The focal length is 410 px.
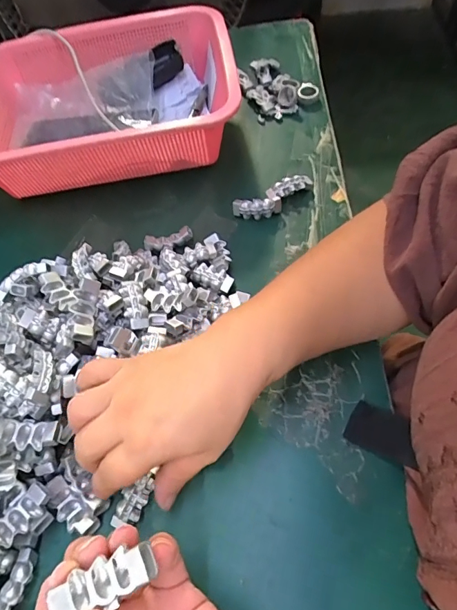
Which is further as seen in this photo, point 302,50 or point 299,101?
point 302,50

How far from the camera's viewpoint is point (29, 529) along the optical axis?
0.27 metres

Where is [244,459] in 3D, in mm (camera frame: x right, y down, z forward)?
(12, 115, 309)

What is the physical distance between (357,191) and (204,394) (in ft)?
4.43

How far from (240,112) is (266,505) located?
433mm

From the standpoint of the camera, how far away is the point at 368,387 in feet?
1.08

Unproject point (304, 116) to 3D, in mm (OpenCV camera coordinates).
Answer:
(91, -227, 498)

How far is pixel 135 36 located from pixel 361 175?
41.24 inches

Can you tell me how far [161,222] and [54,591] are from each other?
33.9 centimetres

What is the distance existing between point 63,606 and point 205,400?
0.11 meters

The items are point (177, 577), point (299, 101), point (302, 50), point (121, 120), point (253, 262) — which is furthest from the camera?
point (302, 50)

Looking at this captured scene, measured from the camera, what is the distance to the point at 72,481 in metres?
0.30

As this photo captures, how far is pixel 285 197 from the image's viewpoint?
1.409 feet

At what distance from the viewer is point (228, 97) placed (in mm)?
401

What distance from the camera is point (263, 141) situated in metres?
0.49

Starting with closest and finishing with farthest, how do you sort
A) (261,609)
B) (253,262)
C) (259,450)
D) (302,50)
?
(261,609) → (259,450) → (253,262) → (302,50)

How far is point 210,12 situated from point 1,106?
0.27 m

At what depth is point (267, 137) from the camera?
49.1cm

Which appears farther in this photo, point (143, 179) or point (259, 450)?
point (143, 179)

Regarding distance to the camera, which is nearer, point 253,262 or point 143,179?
point 253,262

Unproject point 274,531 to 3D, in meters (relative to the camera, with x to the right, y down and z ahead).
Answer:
(0.031, 0.154, 0.281)

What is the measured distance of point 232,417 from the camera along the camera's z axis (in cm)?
24.4

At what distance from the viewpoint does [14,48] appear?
1.612 feet
